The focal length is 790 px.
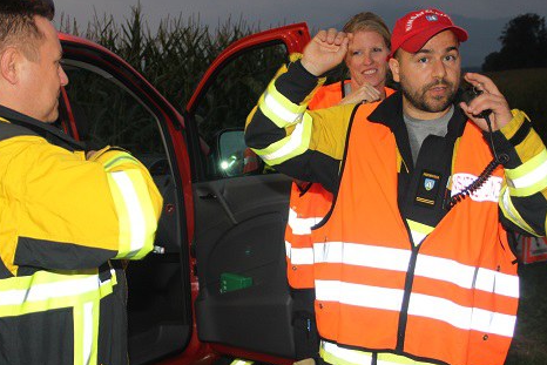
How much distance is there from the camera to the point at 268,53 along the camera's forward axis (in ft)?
27.7

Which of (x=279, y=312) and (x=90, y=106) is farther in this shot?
(x=90, y=106)

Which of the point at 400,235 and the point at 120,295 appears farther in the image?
the point at 400,235

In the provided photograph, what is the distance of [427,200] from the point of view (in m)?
2.29

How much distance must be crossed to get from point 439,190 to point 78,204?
1158mm

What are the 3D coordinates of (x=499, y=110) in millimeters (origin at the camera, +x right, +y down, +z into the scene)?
(614, -194, 2186)

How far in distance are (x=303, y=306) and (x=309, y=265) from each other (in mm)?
198

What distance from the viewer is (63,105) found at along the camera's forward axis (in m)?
3.31

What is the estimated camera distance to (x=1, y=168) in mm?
1539

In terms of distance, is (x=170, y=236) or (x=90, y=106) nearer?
(x=170, y=236)

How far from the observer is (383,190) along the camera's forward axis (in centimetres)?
234

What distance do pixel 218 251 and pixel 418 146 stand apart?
58.3 inches

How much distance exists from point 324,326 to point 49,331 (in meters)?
1.01

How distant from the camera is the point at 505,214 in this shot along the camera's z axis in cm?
227

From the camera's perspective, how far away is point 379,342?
2270 mm

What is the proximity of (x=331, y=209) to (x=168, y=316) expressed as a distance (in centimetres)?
187

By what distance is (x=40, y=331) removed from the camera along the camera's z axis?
5.28 ft

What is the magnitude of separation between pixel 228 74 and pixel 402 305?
235 inches

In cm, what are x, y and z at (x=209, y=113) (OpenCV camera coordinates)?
(-65, -70, 802)

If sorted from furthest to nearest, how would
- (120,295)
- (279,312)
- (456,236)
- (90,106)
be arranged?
(90,106)
(279,312)
(456,236)
(120,295)

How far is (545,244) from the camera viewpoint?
397 centimetres

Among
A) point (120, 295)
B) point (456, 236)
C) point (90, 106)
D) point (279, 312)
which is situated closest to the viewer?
point (120, 295)

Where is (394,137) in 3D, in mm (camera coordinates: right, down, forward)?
(364, -134, 2400)
